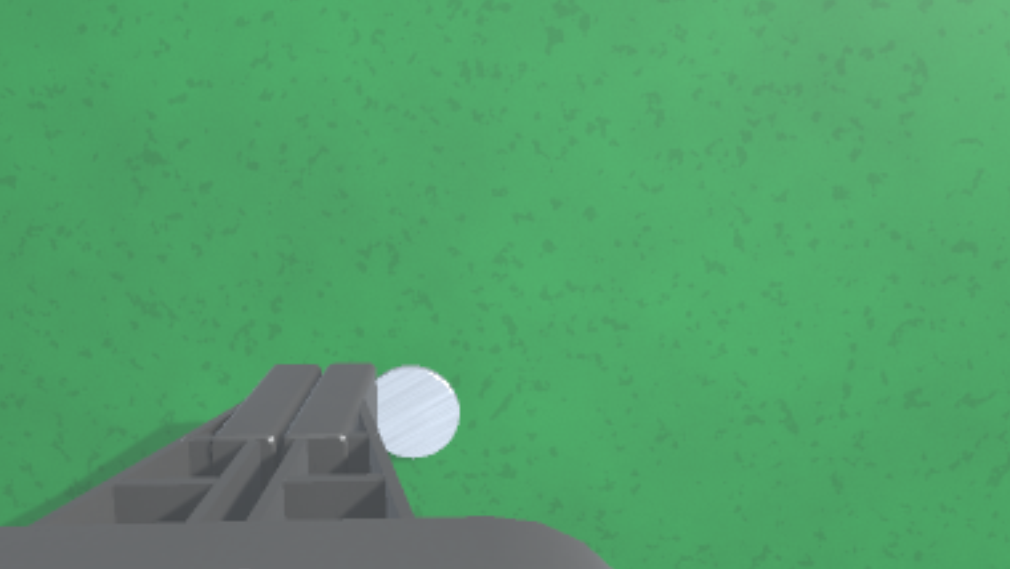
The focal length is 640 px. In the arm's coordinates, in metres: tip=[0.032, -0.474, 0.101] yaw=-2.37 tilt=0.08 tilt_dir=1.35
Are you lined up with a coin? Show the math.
Coin: at (415, 410)
Where the gripper would land: (350, 362)
Error right in the picture ≈ 0.016 m
Error up in the picture ≈ -0.012 m
Picture right, in the arm's axes = (cos(yaw), sin(yaw)) = (cos(-2.37), sin(-2.37)) = (-0.717, -0.697)
Picture up, in the arm's axes = (-sin(yaw), cos(yaw)) = (0.697, -0.717)
Move = error right * picture right + error up * picture up = 0.016 * (-0.717, -0.697) + (-0.012) * (0.697, -0.717) = (-0.020, -0.003) m
New position = tip + move = (0.032, -0.474) + (-0.020, -0.003) = (0.012, -0.477) m
Distance to move = sqrt((-0.020)^2 + (-0.003)^2) = 0.02022 m
Lined up (within 0.02 m)? 0.02022 >= 0.02, so no
